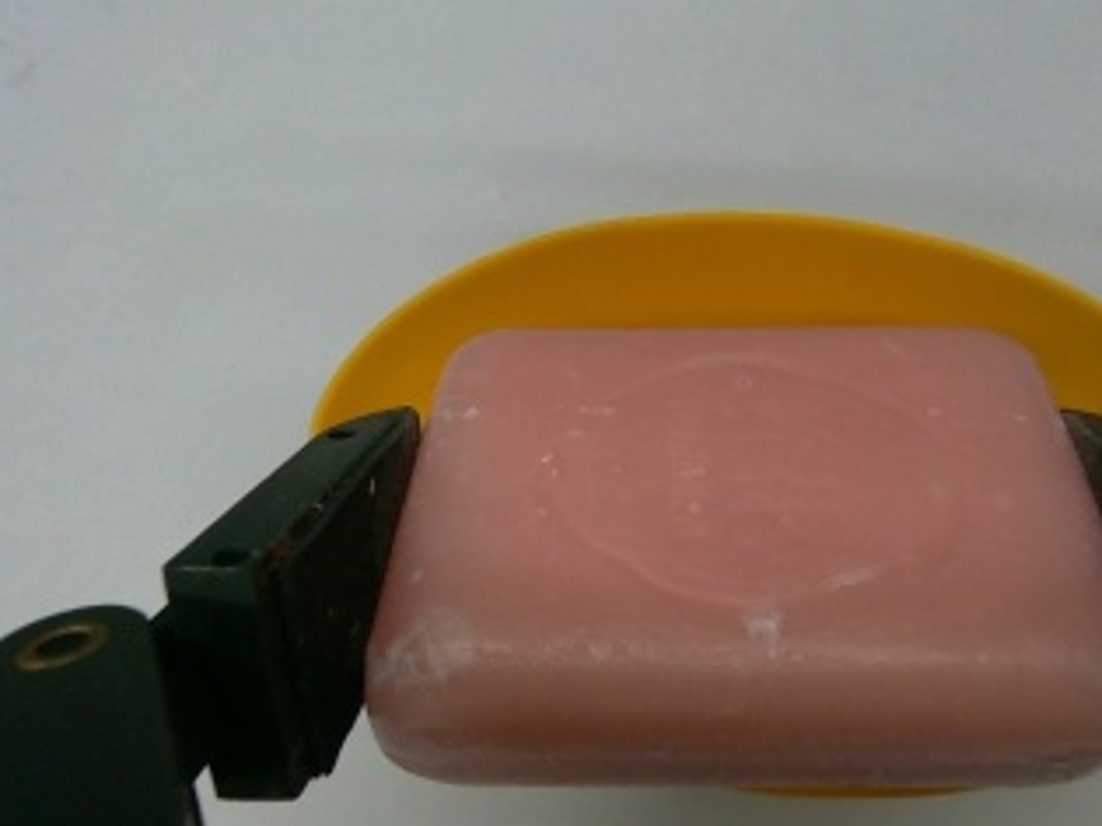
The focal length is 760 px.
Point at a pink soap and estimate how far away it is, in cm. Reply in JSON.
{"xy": [757, 572], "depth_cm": 7.2}
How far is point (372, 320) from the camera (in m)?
0.178
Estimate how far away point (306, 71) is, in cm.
20.1
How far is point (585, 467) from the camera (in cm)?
8.0
